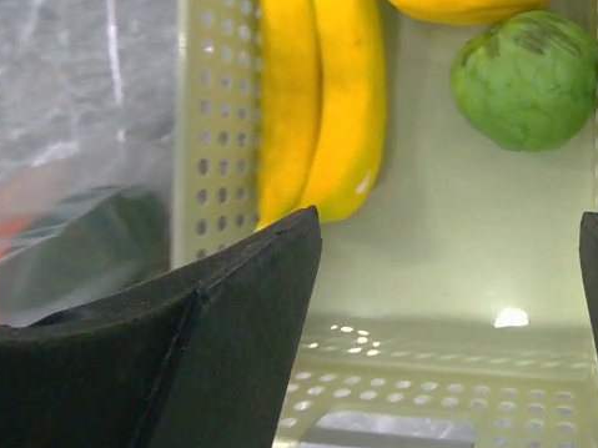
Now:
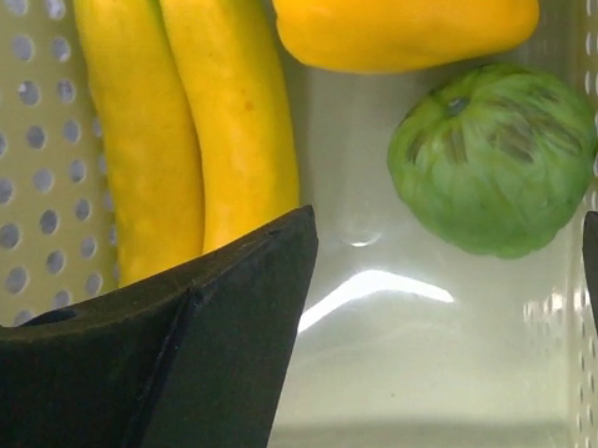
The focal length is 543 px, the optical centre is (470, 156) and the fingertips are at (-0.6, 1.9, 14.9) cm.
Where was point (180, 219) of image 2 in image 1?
[304, 124]
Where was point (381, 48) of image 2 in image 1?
out of view
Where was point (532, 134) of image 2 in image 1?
[544, 37]
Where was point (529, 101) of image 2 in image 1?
[545, 21]
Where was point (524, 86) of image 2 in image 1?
[543, 15]
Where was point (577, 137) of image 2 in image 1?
[577, 44]
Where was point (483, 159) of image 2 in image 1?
[511, 54]
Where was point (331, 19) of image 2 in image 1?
out of view
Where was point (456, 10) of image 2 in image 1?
out of view
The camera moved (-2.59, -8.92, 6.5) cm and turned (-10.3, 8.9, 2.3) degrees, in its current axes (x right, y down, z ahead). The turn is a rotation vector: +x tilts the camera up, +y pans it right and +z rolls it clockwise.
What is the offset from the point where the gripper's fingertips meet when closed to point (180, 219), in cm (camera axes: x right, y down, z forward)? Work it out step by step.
In image 1: (304, 124)
Lens distortion: small
With the camera's turn undone = (304, 124) rotated by (10.3, -8.9, -2.3) degrees = (197, 28)
Parallax in y = 28 - 219 = -191 px
Pixels from centre = 28 - 156 = -128 px
Depth = (focal length * move down - pixels from centre * move ahead) / parallax = (543 * (-8.92) - (-128) * 6.5) / (-191) = (-4843.56 - (-832)) / (-191) = -4011.56 / (-191) = 21.0 cm
Right of the camera = (x - centre x) * depth / focal length = (180 - 470) * 21.0 / 543 = -11.2 cm
Down from the camera = (y - centre y) * depth / focal length = (219 - 156) * 21.0 / 543 = 2.4 cm
From the fingertips = (right, down, depth) - fingertips = (-11.2, 2.4, 21.0) - (-0.6, 1.9, 14.9) = (-10.6, 0.5, 6.1) cm
If I closed now, would that point be between the fingertips? no
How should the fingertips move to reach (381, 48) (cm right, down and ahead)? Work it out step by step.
In image 1: out of view, so can't triangulate
Estimated depth: about 17.0 cm
Right of the camera = (x - centre x) * depth / focal length = (381 - 470) * 17.0 / 543 = -2.8 cm
Down from the camera = (y - centre y) * depth / focal length = (48 - 156) * 17.0 / 543 = -3.4 cm
From the fingertips = (right, down, depth) - fingertips = (-2.8, -3.4, 17.0) - (-0.6, 1.9, 14.9) = (-2.2, -5.3, 2.1) cm
If I closed now, would that point be between the fingertips? no
